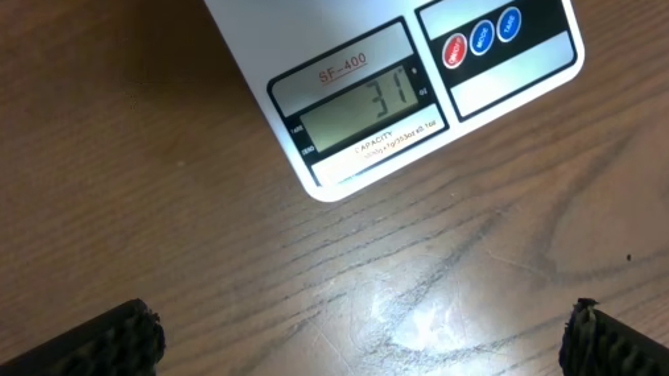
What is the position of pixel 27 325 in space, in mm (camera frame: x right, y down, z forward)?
(-144, 64, 213)

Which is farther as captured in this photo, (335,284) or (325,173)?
(335,284)

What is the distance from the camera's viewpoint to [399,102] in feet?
0.631

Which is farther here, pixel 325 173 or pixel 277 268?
pixel 277 268

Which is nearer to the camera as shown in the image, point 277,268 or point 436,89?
point 436,89

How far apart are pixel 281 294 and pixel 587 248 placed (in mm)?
168

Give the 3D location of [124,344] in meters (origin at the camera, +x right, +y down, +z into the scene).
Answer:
(-0.042, 0.031, 0.089)

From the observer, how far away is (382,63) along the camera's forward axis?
0.614 feet

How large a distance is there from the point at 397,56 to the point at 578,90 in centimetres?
10.5

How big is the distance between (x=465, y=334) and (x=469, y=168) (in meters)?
0.091

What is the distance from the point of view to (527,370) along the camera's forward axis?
23.4 cm

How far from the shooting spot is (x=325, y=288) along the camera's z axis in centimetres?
22.0

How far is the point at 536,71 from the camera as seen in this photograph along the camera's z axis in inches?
7.72

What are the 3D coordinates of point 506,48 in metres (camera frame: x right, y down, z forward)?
(0.080, -0.065, 0.192)

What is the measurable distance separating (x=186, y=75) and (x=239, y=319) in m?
0.121

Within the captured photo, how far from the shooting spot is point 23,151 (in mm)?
203

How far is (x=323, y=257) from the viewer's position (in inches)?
8.59

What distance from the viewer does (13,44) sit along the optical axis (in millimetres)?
197

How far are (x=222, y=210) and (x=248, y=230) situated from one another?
16 mm

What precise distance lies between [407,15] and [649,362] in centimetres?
15.8

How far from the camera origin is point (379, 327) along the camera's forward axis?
0.225 meters
